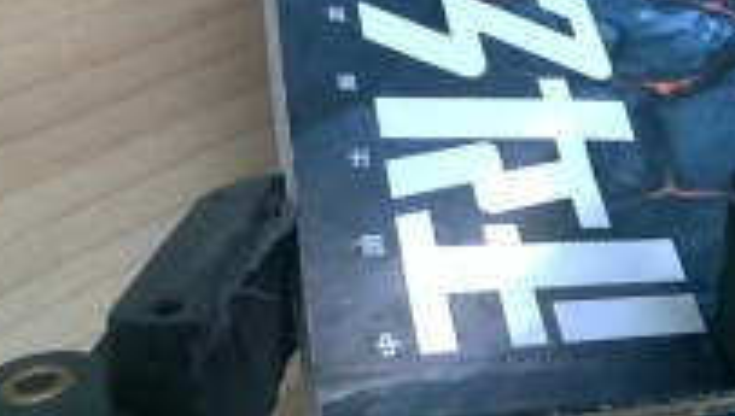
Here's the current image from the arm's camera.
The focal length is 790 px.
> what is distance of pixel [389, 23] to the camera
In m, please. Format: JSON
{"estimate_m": 0.120}
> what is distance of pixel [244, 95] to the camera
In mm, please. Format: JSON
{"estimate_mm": 177}
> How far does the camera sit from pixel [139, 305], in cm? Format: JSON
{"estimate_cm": 7.2}
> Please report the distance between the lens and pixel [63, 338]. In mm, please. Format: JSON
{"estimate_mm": 142}
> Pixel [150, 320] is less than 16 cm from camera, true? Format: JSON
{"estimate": true}
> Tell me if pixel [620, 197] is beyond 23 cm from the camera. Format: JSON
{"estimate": false}
